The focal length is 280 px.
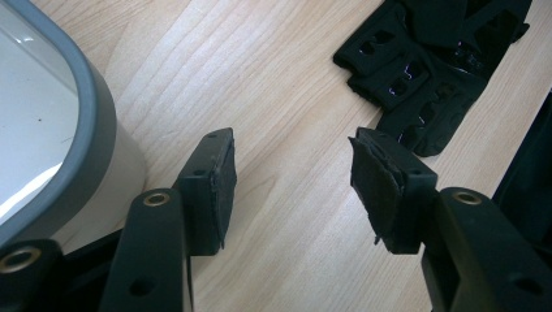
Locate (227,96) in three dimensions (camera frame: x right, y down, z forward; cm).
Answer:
(-3.1, -3.8, 17.8)

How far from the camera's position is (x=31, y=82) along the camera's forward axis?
0.507 ft

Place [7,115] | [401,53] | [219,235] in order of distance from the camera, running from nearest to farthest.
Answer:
[219,235] < [7,115] < [401,53]

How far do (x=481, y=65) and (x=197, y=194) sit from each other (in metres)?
0.23

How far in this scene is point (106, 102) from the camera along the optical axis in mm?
83

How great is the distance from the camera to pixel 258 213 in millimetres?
165

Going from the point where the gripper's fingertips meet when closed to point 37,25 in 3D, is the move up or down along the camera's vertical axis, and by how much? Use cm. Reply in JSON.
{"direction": "up", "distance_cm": 3.2}

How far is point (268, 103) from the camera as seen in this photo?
0.598 ft

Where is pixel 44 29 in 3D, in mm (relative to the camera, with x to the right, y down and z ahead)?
(-64, -35, 78)

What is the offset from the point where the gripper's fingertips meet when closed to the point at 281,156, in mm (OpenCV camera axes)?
(-1, 5, 68)

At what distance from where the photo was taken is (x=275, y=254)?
0.16 metres

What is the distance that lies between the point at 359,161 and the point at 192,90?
0.12 meters

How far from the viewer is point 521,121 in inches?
8.38

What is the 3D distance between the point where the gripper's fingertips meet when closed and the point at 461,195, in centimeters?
5.8

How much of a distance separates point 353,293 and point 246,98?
0.441ft

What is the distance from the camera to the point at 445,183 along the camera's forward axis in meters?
0.19

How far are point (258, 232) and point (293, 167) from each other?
0.146ft

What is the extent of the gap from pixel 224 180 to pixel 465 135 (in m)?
0.19

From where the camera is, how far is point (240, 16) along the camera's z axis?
0.19 m

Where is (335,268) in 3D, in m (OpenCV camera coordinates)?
(0.035, 0.066, 0.166)

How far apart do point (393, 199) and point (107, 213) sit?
0.13 meters

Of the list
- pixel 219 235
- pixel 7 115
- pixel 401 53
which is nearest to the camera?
pixel 219 235

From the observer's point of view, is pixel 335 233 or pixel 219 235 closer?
pixel 219 235

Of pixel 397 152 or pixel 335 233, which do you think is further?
pixel 335 233

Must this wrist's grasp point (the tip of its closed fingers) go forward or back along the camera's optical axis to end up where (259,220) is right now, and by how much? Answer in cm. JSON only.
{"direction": "forward", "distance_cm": 5.7}

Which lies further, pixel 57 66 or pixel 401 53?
pixel 401 53

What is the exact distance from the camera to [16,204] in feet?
0.47
